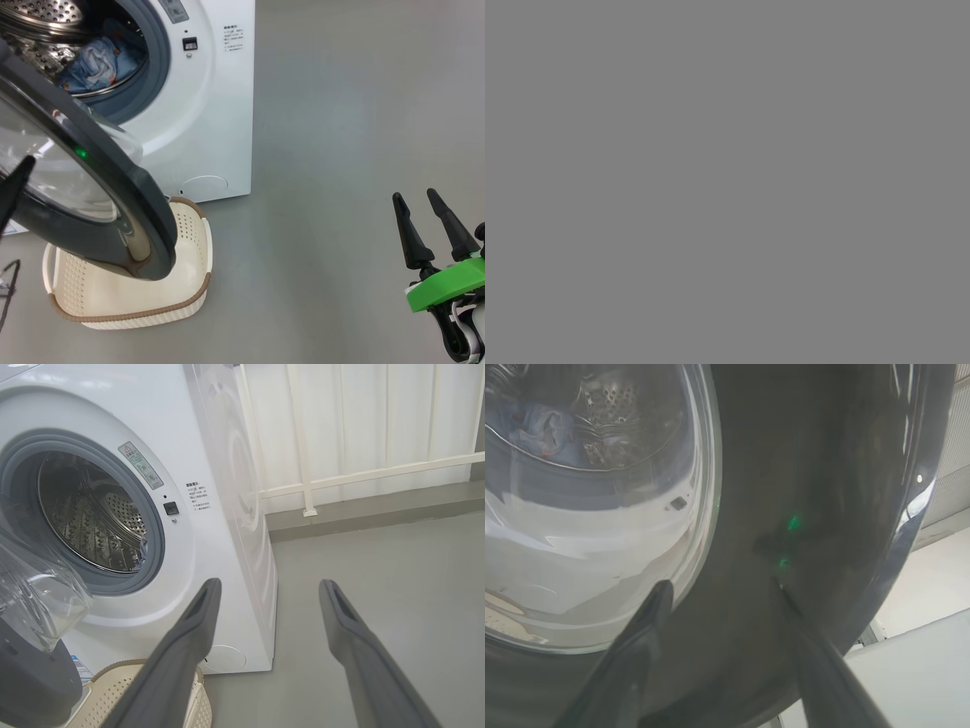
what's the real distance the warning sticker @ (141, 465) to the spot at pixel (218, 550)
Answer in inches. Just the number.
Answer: 7.2
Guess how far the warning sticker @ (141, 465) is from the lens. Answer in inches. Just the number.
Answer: 15.8
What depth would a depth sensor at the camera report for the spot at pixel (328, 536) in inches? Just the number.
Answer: 42.9
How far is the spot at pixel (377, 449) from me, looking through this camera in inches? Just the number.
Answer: 41.3
